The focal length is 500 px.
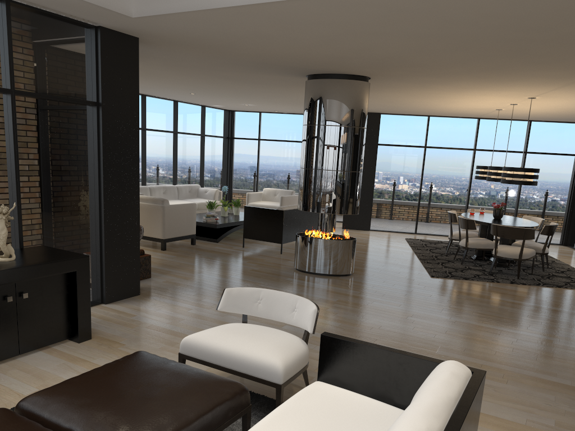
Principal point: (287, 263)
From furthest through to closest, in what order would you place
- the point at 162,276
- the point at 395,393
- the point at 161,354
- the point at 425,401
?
the point at 162,276
the point at 161,354
the point at 395,393
the point at 425,401

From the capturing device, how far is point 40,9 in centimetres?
419

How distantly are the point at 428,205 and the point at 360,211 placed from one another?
5.28 feet

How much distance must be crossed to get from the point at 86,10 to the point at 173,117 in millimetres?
7347

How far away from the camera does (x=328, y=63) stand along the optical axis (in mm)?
5858

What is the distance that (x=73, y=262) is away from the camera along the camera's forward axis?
400 centimetres

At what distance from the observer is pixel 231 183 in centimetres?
1343

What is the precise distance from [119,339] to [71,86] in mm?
2391

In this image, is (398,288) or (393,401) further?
(398,288)

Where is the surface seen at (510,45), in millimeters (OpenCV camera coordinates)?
(2024, -1971, 4495)

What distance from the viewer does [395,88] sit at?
754cm

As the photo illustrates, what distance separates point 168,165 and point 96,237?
6.68 meters

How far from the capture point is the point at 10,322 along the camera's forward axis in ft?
12.1

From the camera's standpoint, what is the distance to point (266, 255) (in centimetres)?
828

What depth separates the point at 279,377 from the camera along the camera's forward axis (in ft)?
9.64

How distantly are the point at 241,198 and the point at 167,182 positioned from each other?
254 cm

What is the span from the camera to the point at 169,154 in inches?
450

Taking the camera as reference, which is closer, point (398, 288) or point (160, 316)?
point (160, 316)

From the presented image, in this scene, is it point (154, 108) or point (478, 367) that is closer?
point (478, 367)

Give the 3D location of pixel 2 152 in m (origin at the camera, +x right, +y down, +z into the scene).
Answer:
(-2.39, -0.92, 4.15)

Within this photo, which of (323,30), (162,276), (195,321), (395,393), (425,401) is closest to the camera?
(425,401)

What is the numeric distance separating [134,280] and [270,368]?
3063 millimetres

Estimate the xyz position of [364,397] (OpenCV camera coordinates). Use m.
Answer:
(0.38, 0.66, 2.45)
